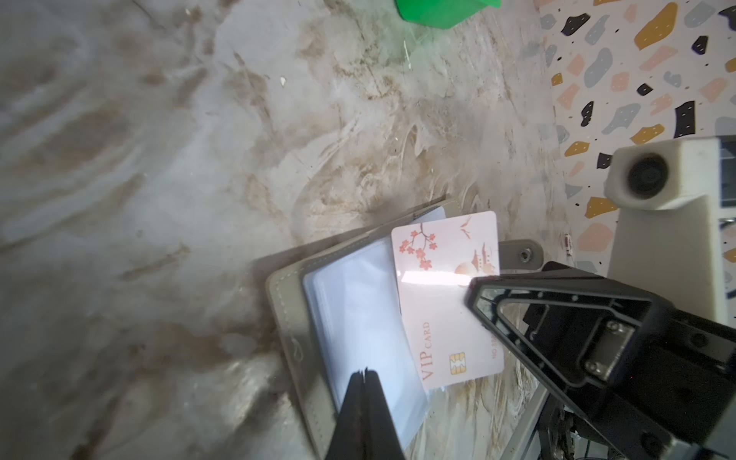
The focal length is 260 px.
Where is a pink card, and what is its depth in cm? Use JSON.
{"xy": [446, 251], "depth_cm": 13.1}
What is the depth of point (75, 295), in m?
0.07
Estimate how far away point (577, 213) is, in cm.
56.5
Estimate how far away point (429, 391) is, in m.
0.16
